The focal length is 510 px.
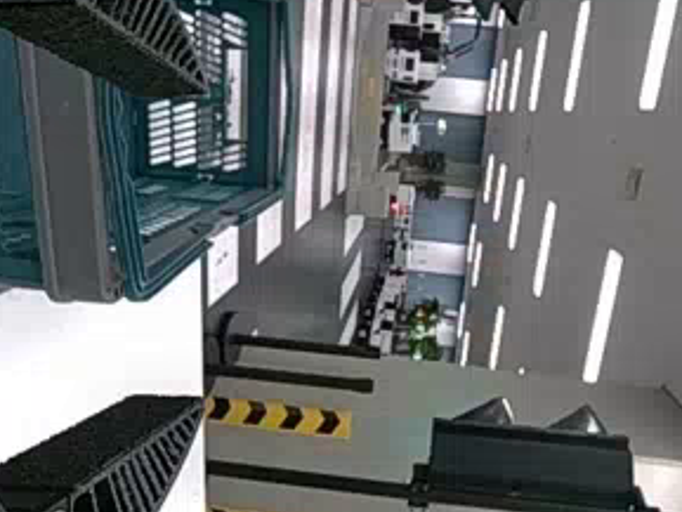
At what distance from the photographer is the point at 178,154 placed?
556 mm

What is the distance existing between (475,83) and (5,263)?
39.536 ft

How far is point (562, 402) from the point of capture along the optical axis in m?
2.899

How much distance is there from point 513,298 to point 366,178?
9.797 ft

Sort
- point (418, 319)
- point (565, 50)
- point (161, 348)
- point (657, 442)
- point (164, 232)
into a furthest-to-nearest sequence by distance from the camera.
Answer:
point (418, 319), point (565, 50), point (657, 442), point (161, 348), point (164, 232)

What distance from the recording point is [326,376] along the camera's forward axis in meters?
2.607

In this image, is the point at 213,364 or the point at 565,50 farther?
the point at 565,50

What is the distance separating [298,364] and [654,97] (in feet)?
10.698

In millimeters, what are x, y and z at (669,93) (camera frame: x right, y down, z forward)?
(2342, -1168, 3377)

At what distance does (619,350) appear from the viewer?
3782 millimetres

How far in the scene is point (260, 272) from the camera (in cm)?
358.4

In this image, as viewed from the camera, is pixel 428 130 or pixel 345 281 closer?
pixel 345 281

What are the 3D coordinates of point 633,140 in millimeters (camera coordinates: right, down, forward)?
(2395, -950, 3920)

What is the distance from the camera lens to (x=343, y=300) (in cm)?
763.0

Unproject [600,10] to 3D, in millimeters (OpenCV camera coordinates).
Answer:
(2788, -2650, 5145)

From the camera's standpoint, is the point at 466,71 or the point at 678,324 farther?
the point at 466,71

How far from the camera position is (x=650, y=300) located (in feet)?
11.032

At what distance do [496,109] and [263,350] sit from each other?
8.969 metres

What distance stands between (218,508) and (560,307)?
13.629 feet

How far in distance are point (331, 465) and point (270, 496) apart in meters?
0.384

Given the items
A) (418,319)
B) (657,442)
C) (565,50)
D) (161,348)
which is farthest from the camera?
(418,319)

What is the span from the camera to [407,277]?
12.338 m

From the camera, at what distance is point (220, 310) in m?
2.929
